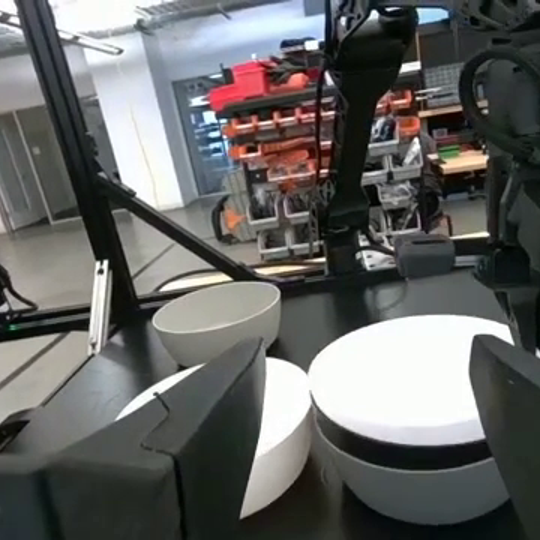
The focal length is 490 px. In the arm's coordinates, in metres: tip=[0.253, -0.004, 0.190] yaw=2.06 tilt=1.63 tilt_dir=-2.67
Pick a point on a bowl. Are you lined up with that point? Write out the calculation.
Bowl: pixel (282, 440)
Going straight down, the gripper lands: below the picture
Error right in the picture ≈ -0.065 m
Error up in the picture ≈ 0.194 m
Picture right, in the arm's axes = (cos(yaw), sin(yaw)) = (cos(2.06), sin(2.06)) = (-0.470, 0.883)
Picture up, in the arm's axes = (-sin(yaw), cos(yaw)) = (-0.883, -0.470)
Move = error right × picture right + error up × picture up = -0.065 × (-0.470, 0.883) + 0.194 × (-0.883, -0.470) = (-0.141, -0.149) m
Target = tip + move = (0.253, -0.004) + (-0.141, -0.149) = (0.112, -0.153) m
Distance to move = √((-0.141)² + (-0.149)²) = 0.205 m
Lined up (within 0.02 m)? 0.205 ≥ 0.02, so no
